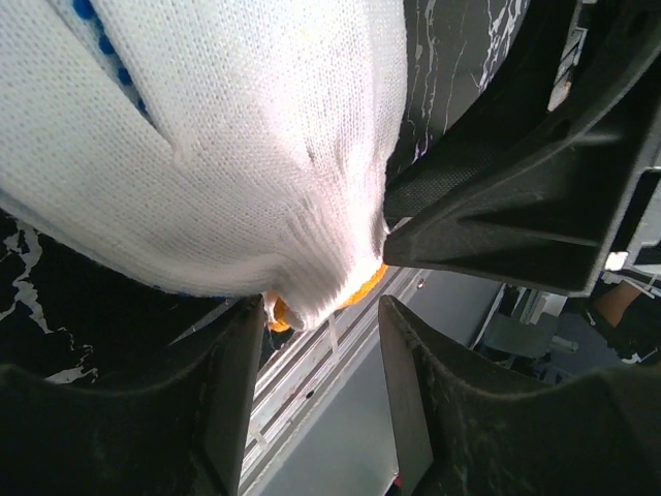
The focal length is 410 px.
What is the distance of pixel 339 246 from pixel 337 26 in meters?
0.071

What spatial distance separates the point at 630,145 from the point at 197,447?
150 millimetres

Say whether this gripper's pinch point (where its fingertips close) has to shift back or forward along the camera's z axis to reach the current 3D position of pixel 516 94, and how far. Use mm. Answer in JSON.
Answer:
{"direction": "forward", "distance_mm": 23}

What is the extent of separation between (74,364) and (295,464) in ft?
0.685

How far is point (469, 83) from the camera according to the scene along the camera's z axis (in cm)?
26.6

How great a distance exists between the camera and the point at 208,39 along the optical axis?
0.301 feet

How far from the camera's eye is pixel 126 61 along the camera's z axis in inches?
3.22

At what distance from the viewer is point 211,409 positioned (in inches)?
3.20

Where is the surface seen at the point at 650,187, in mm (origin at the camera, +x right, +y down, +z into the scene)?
(117, -23, 143)

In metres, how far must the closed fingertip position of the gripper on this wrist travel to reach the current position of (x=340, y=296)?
0.009

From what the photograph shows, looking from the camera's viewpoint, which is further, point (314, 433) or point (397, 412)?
point (314, 433)

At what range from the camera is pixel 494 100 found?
0.574ft

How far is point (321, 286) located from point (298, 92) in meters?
0.066

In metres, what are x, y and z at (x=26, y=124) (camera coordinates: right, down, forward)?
(-0.055, -0.024, 0.075)

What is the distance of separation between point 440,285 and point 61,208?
37.1 centimetres

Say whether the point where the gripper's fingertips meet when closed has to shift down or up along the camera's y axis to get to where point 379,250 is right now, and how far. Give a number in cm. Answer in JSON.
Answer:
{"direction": "up", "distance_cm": 1.9}

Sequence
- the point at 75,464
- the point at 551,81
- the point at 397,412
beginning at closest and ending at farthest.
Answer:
the point at 75,464, the point at 397,412, the point at 551,81

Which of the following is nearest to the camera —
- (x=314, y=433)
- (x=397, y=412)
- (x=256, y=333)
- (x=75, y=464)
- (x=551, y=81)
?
(x=75, y=464)

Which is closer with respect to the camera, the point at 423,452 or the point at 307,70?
the point at 423,452

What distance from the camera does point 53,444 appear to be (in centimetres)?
4.0

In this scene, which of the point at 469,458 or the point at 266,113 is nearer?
the point at 469,458

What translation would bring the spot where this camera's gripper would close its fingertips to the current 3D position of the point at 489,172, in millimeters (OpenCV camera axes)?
(62, -48, 0)

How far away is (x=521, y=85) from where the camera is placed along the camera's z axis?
170 mm

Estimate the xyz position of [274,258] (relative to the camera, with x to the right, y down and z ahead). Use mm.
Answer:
(-16, 2, 131)

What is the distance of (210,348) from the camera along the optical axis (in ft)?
0.300

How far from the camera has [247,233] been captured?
0.119 meters

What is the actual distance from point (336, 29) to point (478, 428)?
0.112 meters
